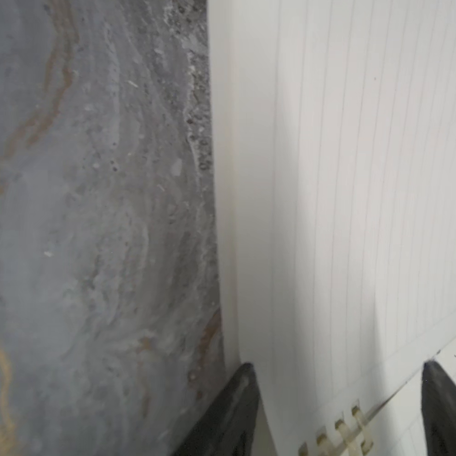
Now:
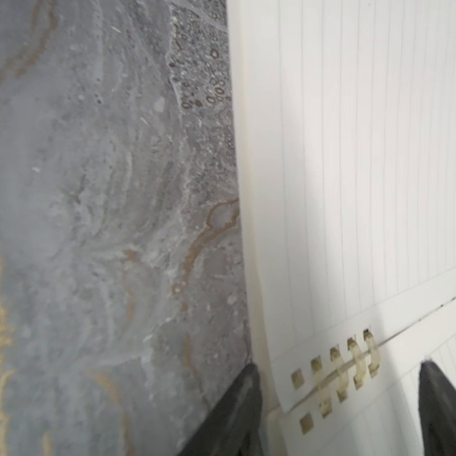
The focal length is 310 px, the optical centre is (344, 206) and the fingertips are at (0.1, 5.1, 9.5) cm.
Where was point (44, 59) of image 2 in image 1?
[57, 123]
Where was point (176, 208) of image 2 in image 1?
[193, 285]
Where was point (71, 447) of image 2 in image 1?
out of view
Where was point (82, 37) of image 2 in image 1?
[98, 94]
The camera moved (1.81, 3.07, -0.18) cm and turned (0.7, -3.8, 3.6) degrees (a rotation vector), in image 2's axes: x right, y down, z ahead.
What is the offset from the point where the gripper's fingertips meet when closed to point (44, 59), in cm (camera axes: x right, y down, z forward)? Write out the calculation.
In image 1: (57, 123)
Lens distortion: small
With the camera's turn undone = (57, 123) rotated by (-0.7, 3.8, -3.6) degrees = (90, 148)
Shift in y = 148 − 59 = 89 px
Pixels from centre = 148 − 206 = -58 px
Depth = (focal length × move down − pixels from centre × move ahead) ÷ shift = (310 × 3.07 − (-58) × (-0.18)) ÷ 89 = (951.7 − 10.44) ÷ 89 = 941.26 ÷ 89 = 10.6 cm
Right of the camera ≈ -10.3 cm
Down from the camera ≈ -4.7 cm
From the fingertips = (right, down, depth) − fingertips = (-10.3, -4.7, 10.6) − (0.1, 5.1, 9.5) = (-10.4, -9.8, 1.1) cm
If I closed now, would that point be between the fingertips? no
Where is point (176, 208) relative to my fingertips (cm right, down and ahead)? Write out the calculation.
In image 1: (193, 285)
Lens distortion: small
With the camera's turn undone = (193, 285) rotated by (-0.7, 3.8, -3.6) degrees = (222, 295)
Shift in y = 295 − 208 = 87 px
Pixels from centre = 295 − 206 = 89 px
Depth = (focal length × move down − pixels from centre × move ahead) ÷ shift = (310 × 3.07 − 89 × (-0.18)) ÷ 87 = (951.7 − (-16.02)) ÷ 87 = 967.72 ÷ 87 = 11.1 cm
Right of the camera = (x − centre x) × depth ÷ focal length = (176 − 344) × 11.1 ÷ 310 = -6.0 cm
Down from the camera = (y − centre y) × depth ÷ focal length = (208 − 206) × 11.1 ÷ 310 = 0.1 cm
From the fingertips = (right, down, depth) − fingertips = (-6.0, 0.1, 11.1) − (0.1, 5.1, 9.5) = (-6.1, -5.0, 1.6) cm
If I closed now, would that point be between the fingertips? no
